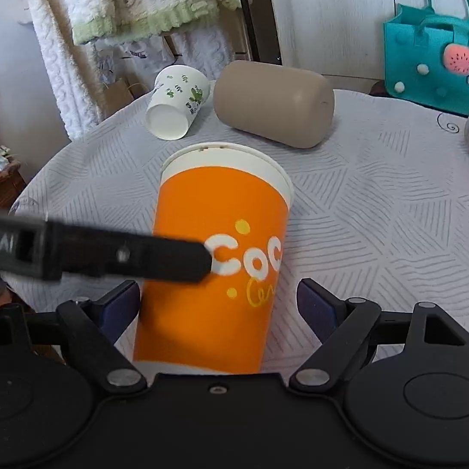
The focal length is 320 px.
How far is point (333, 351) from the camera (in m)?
0.065
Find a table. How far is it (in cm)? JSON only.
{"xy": [406, 239], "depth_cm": 19.7}
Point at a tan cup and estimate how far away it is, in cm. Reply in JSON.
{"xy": [273, 109], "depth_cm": 27.0}
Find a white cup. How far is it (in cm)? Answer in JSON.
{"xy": [177, 106], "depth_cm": 32.6}
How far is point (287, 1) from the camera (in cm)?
73.5
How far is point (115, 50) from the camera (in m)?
1.306
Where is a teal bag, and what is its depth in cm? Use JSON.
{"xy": [445, 64], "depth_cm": 47.1}
